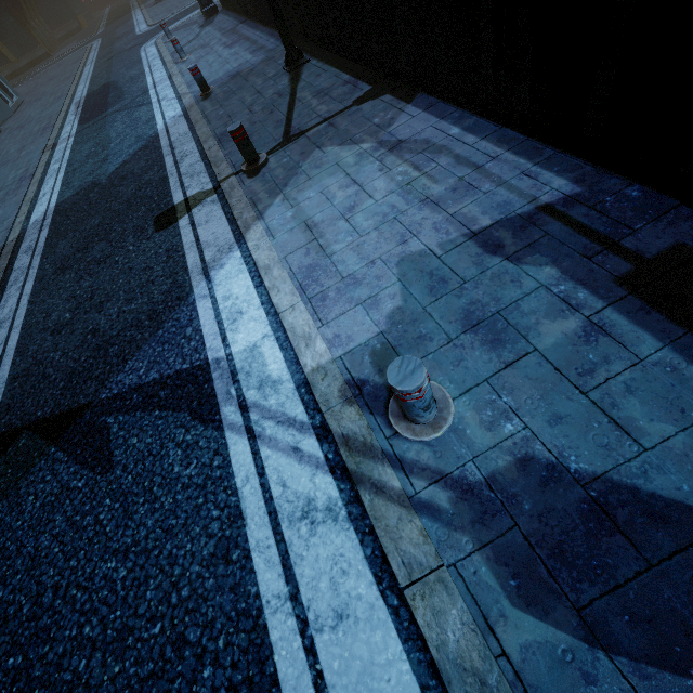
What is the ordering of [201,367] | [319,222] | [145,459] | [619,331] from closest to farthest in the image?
[619,331] < [145,459] < [201,367] < [319,222]

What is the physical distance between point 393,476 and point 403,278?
178cm

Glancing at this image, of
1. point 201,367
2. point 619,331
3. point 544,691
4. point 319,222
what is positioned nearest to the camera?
point 544,691

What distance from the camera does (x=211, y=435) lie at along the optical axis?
2979 millimetres

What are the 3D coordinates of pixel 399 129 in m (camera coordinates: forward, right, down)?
(4.72, 0.72, -2.96)

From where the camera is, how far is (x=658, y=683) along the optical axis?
59.1 inches

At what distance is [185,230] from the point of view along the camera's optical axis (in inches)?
203

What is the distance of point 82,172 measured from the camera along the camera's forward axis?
848 centimetres

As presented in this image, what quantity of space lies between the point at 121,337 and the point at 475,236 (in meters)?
4.15

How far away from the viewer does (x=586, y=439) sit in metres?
2.07

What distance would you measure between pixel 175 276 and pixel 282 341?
2.19 metres

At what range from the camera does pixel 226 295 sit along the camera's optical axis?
13.0 ft

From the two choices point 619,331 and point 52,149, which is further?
point 52,149

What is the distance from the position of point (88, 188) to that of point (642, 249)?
9.82 m

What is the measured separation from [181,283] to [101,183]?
5319mm

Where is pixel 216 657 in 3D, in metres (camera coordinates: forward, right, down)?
(2.09, -0.79, 1.87)

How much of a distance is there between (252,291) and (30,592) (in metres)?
3.15

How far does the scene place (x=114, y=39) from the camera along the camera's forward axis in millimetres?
22328

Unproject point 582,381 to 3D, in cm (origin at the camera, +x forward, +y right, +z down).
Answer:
(225, 153, 23)

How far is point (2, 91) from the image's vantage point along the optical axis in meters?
18.5

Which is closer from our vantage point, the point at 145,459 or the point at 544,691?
the point at 544,691

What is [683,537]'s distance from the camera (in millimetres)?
1717

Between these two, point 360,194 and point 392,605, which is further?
point 360,194
